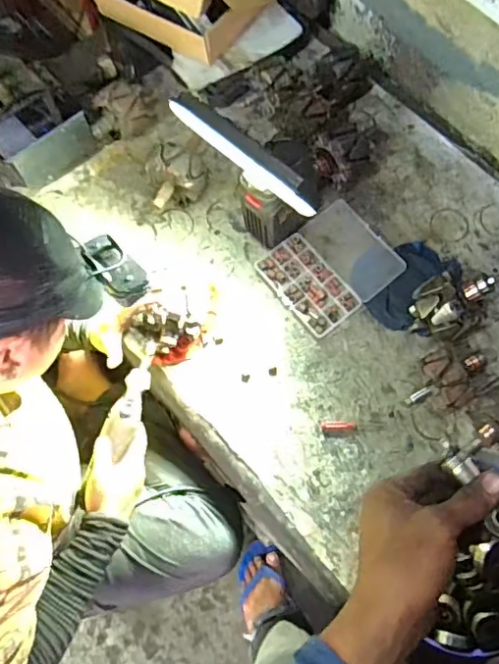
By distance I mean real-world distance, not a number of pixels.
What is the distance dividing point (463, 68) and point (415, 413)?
24.81 inches

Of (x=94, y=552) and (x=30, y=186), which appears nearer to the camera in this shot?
(x=94, y=552)

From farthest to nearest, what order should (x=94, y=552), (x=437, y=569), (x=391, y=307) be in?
(x=391, y=307) > (x=94, y=552) > (x=437, y=569)

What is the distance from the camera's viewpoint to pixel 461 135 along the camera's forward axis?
1097mm

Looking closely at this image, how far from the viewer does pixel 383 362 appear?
0.91 metres

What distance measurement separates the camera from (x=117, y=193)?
1043mm

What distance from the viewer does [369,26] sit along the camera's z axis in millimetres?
1096

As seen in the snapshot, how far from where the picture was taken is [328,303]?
3.050 feet

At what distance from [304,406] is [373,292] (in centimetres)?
22.8

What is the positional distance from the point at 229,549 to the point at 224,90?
2.733ft

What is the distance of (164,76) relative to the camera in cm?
114.5

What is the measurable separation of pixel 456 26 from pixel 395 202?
31.0 cm

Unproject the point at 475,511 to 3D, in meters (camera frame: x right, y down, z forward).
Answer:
(0.157, 0.124, 0.372)

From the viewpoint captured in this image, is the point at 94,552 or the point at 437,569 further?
the point at 94,552

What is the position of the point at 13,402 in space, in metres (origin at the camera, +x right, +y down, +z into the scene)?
(-0.309, 0.094, 0.772)

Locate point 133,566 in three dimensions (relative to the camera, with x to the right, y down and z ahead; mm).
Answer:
(-171, 354, 864)

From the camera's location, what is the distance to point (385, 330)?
0.92 m

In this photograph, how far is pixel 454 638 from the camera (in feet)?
2.29

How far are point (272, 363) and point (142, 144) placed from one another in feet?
1.72

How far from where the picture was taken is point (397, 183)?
1.02m

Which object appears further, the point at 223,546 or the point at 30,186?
the point at 30,186

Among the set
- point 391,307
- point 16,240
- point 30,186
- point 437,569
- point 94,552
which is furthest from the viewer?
point 30,186

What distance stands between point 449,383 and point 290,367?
252 mm
